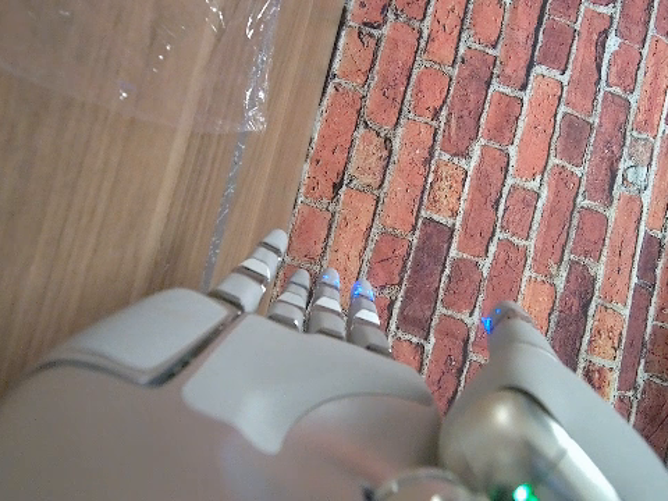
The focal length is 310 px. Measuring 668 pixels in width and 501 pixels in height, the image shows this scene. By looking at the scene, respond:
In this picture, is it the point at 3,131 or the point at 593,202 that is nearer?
the point at 3,131

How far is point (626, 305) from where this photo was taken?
1.671ft

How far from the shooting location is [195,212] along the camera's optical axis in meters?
0.22

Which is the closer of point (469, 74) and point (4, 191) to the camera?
point (4, 191)

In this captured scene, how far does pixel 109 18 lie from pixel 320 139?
42.1cm

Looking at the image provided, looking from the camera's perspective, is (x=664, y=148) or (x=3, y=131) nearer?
(x=3, y=131)

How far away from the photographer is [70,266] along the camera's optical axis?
0.449ft

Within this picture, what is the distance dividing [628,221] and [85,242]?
2.441 feet

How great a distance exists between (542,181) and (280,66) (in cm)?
46.8

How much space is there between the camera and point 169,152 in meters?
0.18

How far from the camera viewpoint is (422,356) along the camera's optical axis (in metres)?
0.50

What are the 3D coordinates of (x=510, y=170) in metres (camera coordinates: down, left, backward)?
(-0.129, -0.308, -0.520)

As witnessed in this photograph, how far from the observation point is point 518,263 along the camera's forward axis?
508 millimetres

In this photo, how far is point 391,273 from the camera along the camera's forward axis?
0.51 m

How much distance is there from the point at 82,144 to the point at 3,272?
50 mm

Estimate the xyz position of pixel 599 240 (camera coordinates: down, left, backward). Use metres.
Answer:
(-0.017, -0.474, -0.515)

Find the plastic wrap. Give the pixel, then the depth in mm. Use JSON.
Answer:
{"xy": [117, 63], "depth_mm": 137}

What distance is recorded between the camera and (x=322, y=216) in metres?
0.52
